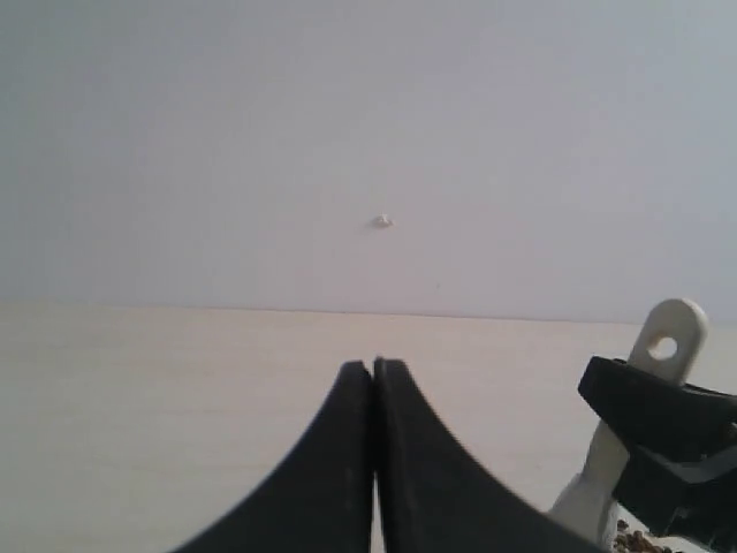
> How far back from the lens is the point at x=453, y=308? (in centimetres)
Depth: 73.1 centimetres.
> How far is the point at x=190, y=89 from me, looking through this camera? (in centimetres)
I'd say 58.7 centimetres.
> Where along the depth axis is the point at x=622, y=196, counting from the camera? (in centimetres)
Depth: 69.3 centimetres.
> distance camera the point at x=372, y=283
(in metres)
Depth: 0.704 metres.
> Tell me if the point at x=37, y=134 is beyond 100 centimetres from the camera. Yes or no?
no
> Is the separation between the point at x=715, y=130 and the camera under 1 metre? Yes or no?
yes
